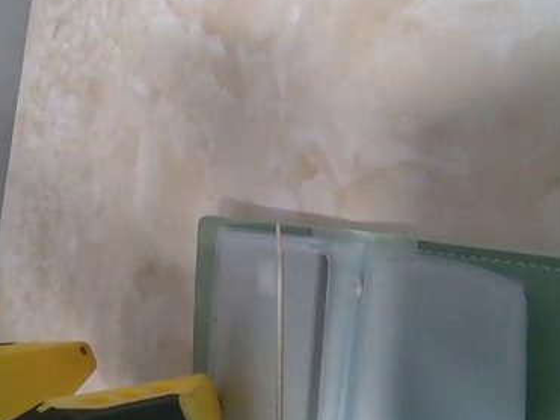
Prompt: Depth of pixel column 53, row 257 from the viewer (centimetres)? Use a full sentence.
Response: The scene depth at pixel column 53, row 257 is 38.5 cm.

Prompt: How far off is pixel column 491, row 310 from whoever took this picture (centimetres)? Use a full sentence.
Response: From the viewpoint of this photo, pixel column 491, row 310 is 13.7 cm away.

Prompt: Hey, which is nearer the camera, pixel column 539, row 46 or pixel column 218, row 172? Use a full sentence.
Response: The nearer to the camera, of pixel column 539, row 46 and pixel column 218, row 172, is pixel column 539, row 46.

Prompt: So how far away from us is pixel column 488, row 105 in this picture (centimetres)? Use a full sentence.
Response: From where the picture was taken, pixel column 488, row 105 is about 14.9 cm away.

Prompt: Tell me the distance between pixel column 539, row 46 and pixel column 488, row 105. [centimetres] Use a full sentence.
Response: The distance separating pixel column 539, row 46 and pixel column 488, row 105 is roughly 1.7 cm.

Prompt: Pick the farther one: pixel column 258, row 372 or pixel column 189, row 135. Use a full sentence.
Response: Of pixel column 258, row 372 and pixel column 189, row 135, the one with the larger depth is pixel column 189, row 135.

